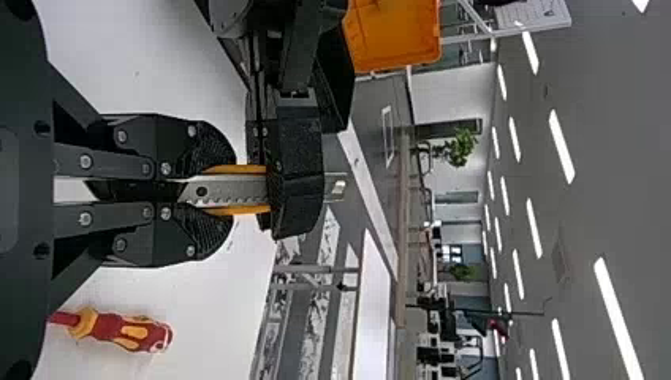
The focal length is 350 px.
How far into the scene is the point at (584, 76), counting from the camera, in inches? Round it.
166 inches from the camera.

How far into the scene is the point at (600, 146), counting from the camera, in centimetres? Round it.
I'd say 386 centimetres.

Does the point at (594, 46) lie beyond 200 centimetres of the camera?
yes

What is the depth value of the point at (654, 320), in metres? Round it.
It's about 2.96 metres away.

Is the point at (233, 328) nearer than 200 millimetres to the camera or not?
no

